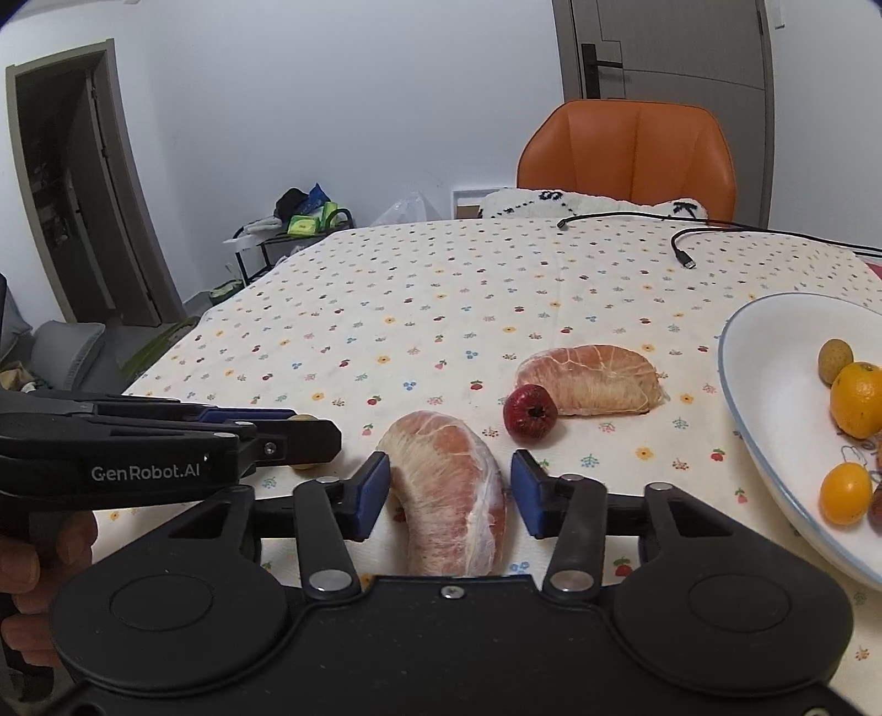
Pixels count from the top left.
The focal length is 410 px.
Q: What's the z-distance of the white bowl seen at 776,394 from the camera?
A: approximately 6.6 inches
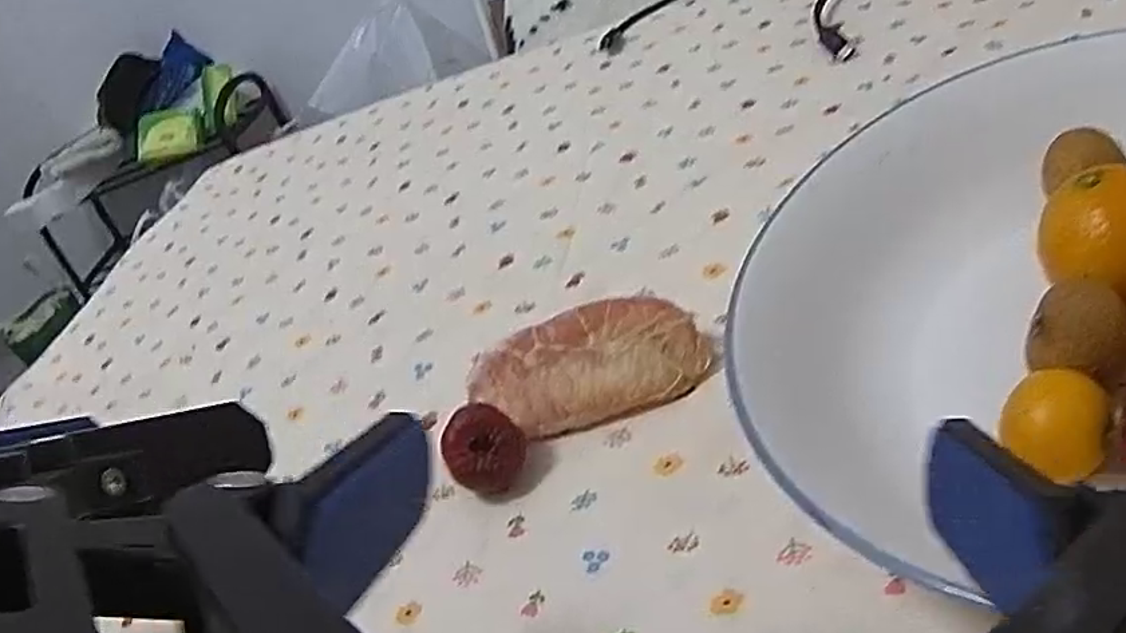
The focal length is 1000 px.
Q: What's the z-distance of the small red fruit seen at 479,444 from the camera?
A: approximately 10.6 inches
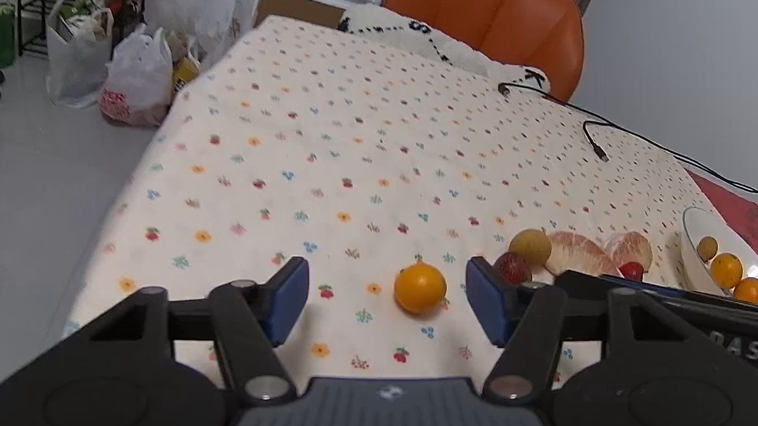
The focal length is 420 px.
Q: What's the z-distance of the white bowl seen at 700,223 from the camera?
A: approximately 14.6 inches
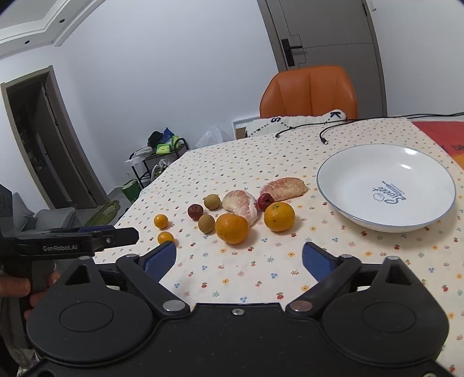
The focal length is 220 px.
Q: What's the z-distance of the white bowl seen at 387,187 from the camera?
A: approximately 10.6 inches
